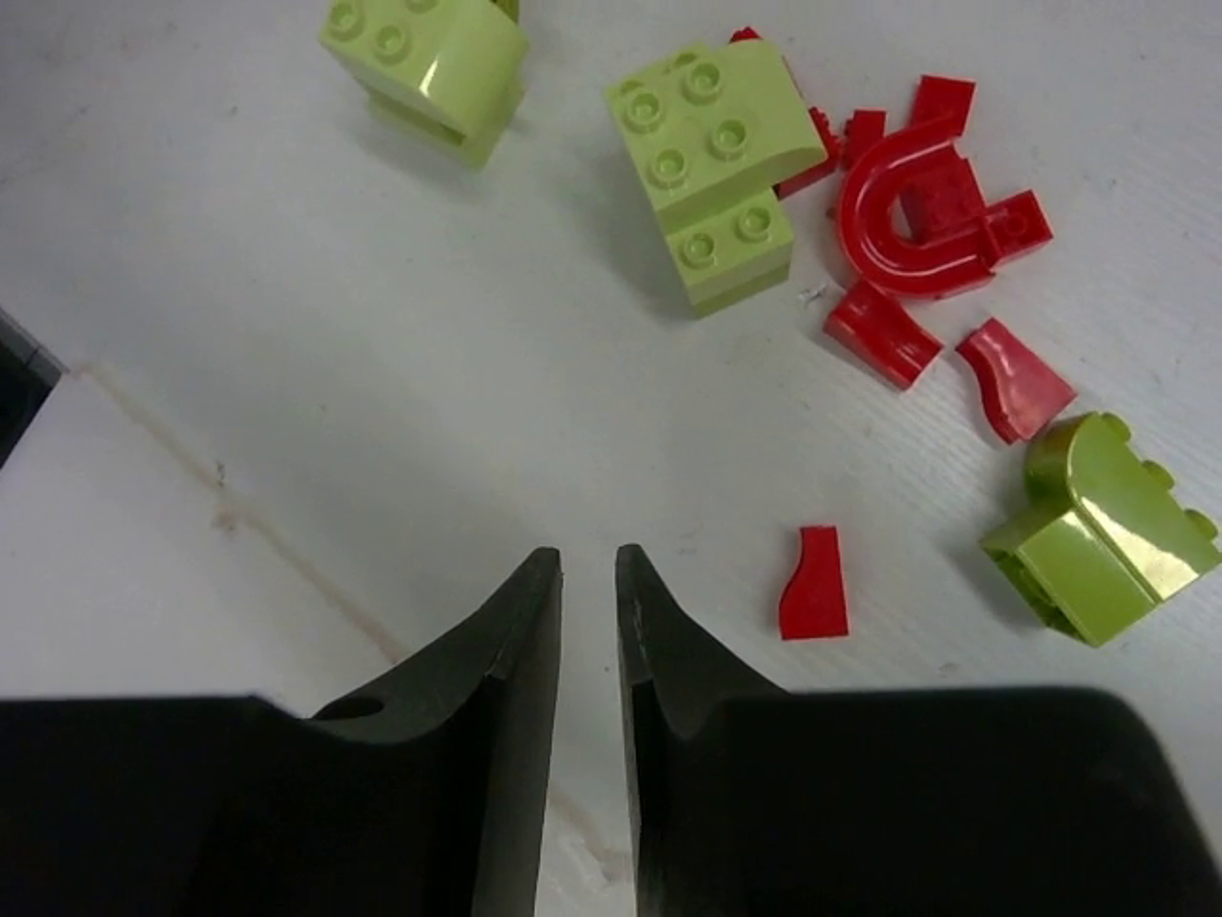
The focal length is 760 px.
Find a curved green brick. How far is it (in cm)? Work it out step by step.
Pixel: (715, 123)
Edge pixels: (634, 161), (796, 88)
Size in the image = sqrt((796 - 634)**2 + (161 - 88)**2) = 178 px
Real size ~ 4.6 cm
Depth = focal length * real size / size in the image = 760 * 4.6 / 178 = 19.6 cm
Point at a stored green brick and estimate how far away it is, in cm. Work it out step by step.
Pixel: (732, 253)
Edge pixels: (681, 277), (791, 227)
Size in the image = sqrt((791 - 681)**2 + (277 - 227)**2) = 121 px
Real size ~ 3.2 cm
Depth = focal length * real size / size in the image = 760 * 3.2 / 121 = 20.1 cm
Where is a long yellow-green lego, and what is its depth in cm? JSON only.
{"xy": [434, 62], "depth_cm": 20.1}
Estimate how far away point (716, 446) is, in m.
0.239
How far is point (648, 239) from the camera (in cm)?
24.5
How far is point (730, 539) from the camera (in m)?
0.237
